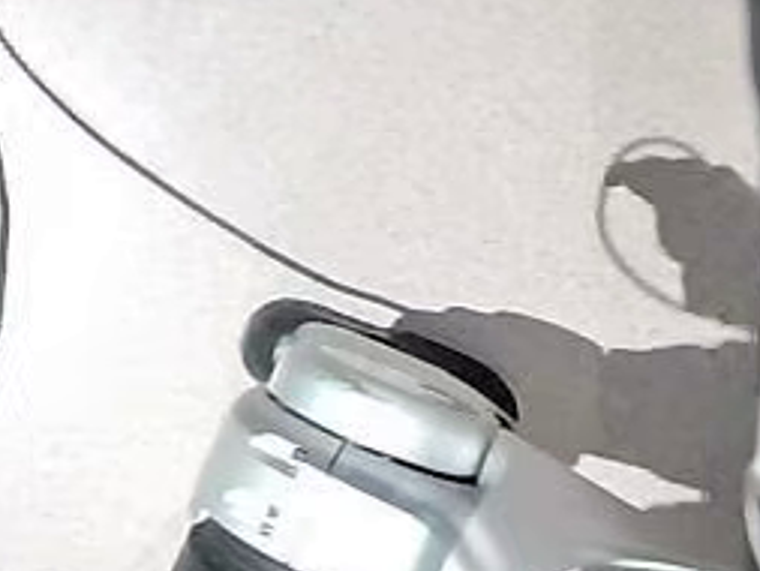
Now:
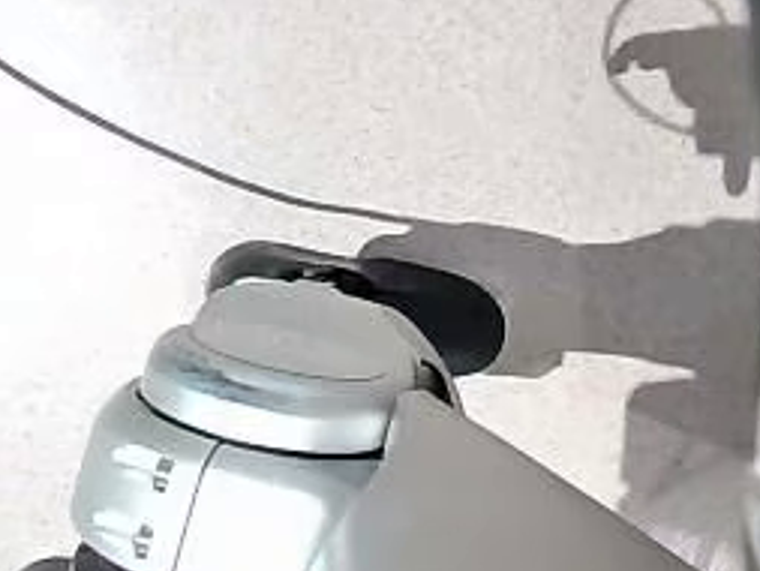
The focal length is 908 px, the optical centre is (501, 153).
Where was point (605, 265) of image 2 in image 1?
[621, 365]
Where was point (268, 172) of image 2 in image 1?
[310, 242]
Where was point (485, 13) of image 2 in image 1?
[526, 111]
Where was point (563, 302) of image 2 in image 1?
[580, 400]
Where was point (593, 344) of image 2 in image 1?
[608, 448]
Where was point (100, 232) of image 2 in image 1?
[148, 282]
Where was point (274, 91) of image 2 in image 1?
[326, 164]
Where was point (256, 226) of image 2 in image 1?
[294, 291]
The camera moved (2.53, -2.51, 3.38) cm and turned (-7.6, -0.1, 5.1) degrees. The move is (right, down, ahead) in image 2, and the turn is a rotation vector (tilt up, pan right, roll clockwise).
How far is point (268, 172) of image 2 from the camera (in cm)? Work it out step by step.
In image 1: (310, 242)
Lens distortion: small
Without the rotation = (310, 242) rotated by (7.6, 0.1, -5.1) degrees = (316, 138)
Parallax in x = 316 − 268 = 48 px
Pixels from centre = 316 − 501 = -185 px
Depth = (focal length × move right − pixels from centre × move ahead) ÷ parallax = (908 × 2.53 − (-185) × 3.38) ÷ 48 = (2297.24 − (-625.3)) ÷ 48 = 2922.54 ÷ 48 = 60.9 cm
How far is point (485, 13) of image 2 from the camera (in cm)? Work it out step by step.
In image 1: (526, 111)
Lens distortion: small
Without the rotation = (526, 111) rotated by (7.6, 0.1, -5.1) degrees = (519, -13)
Parallax in x = 519 − 485 = 34 px
Pixels from centre = 519 − 501 = 18 px
Depth = (focal length × move right − pixels from centre × move ahead) ÷ parallax = (908 × 2.53 − 18 × 3.38) ÷ 34 = (2297.24 − 60.84) ÷ 34 = 2236.4 ÷ 34 = 65.8 cm
